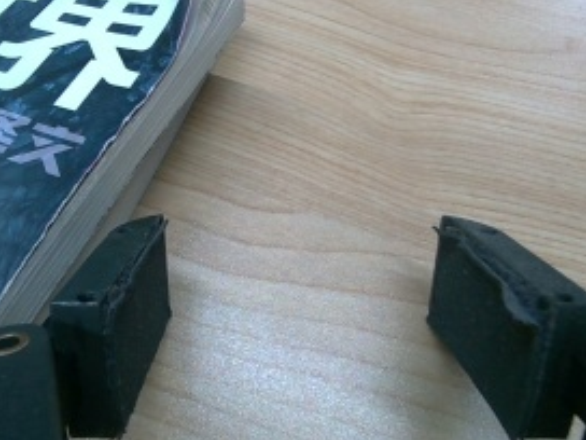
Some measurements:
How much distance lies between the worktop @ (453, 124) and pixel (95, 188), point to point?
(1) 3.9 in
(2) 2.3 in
(1)
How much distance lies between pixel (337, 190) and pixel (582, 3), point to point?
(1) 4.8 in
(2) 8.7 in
(1)
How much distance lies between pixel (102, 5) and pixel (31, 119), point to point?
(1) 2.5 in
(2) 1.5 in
(2)
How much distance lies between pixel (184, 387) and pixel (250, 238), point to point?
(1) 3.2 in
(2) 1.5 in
(2)
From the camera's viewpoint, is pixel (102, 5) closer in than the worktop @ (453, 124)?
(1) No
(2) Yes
(2)
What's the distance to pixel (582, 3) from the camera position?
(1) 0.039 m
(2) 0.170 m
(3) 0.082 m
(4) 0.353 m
(2)
